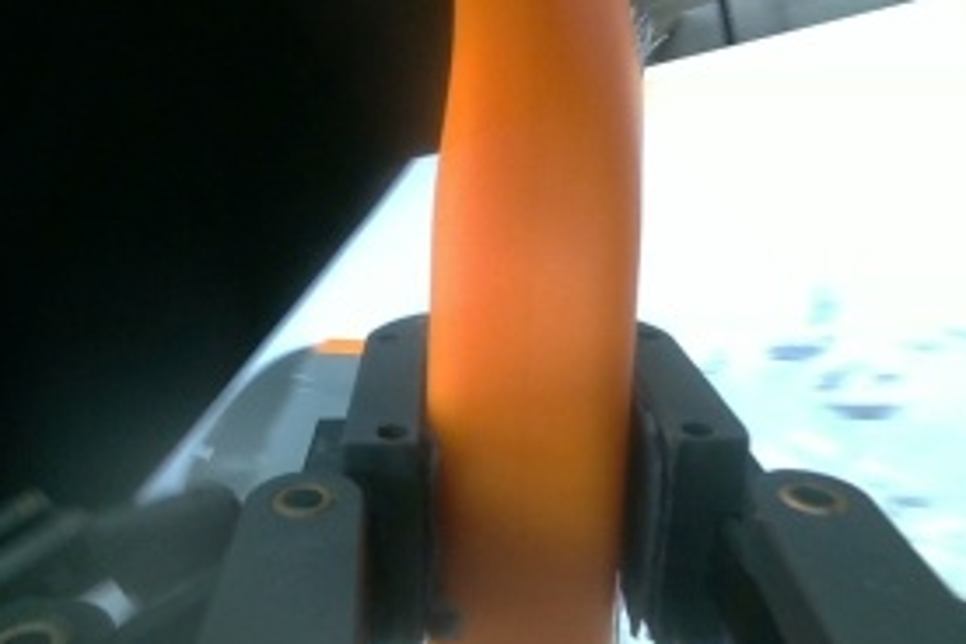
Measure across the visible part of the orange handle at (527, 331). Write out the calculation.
Actual size ≈ 2.2 cm
Edges: (432, 329), (635, 335)
Apparent size = √((635 - 432)² + (335 - 329)²) = 203 px
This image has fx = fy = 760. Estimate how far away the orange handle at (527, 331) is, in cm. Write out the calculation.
Distance = focal length × actual size / apparent size = 760 × 2.2 / 203 = 8.2 cm
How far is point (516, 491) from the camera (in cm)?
8.4
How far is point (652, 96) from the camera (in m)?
0.505
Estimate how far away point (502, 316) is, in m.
0.080
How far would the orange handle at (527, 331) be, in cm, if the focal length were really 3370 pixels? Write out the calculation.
Distance = focal length × actual size / apparent size = 3370 × 2.2 / 203 = 36.5 cm
